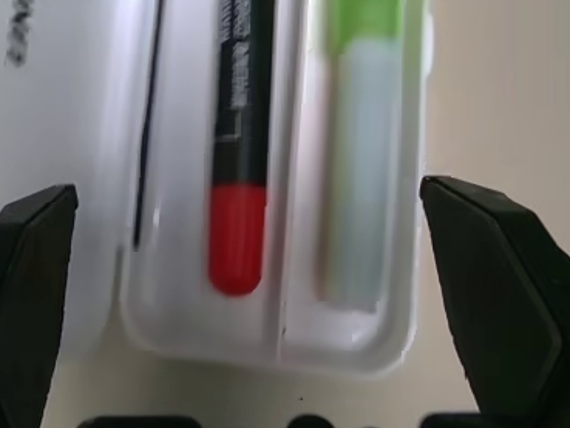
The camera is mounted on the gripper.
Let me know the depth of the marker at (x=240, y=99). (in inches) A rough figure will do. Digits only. 7
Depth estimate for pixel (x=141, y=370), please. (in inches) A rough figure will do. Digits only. 7
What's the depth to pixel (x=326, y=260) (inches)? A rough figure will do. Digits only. 7
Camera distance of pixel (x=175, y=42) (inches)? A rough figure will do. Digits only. 8
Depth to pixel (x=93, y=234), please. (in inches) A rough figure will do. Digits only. 7
